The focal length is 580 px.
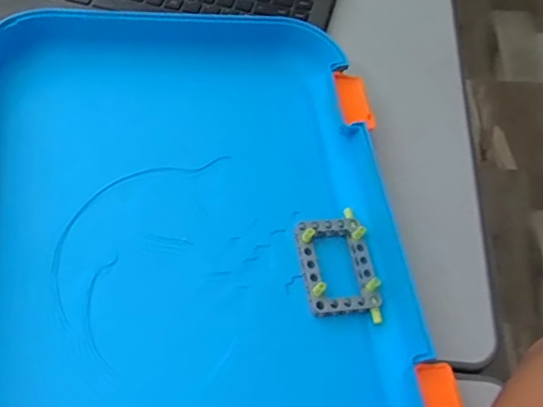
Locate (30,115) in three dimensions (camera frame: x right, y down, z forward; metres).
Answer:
(-0.181, -0.066, 0.430)

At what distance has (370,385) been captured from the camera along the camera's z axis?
0.38 metres

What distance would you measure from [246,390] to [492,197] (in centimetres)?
92.7

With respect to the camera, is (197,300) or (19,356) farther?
(197,300)

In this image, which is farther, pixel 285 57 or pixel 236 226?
pixel 285 57

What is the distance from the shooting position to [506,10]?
1486mm

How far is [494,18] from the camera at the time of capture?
1425 millimetres

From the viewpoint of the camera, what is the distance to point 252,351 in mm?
387

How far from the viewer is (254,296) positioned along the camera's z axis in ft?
1.31

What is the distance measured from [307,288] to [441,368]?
0.330ft

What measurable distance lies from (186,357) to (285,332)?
0.225 feet

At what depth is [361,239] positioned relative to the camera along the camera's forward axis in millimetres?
426

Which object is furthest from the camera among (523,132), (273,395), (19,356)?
(523,132)

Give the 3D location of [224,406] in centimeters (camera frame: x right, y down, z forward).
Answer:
(-3.0, 12.9, 36.8)

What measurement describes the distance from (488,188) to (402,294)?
873 millimetres

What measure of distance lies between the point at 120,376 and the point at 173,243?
3.81 inches

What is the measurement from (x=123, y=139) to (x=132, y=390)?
207mm

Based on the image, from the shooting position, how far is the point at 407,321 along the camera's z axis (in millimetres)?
381

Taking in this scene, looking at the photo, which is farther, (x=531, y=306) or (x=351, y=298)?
(x=531, y=306)

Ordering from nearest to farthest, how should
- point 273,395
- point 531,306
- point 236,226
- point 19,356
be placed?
point 19,356 < point 273,395 < point 236,226 < point 531,306

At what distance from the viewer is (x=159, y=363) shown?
36.7cm

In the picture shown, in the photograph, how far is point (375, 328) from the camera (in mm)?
401

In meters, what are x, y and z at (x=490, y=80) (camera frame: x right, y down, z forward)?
(0.495, -0.279, 1.311)
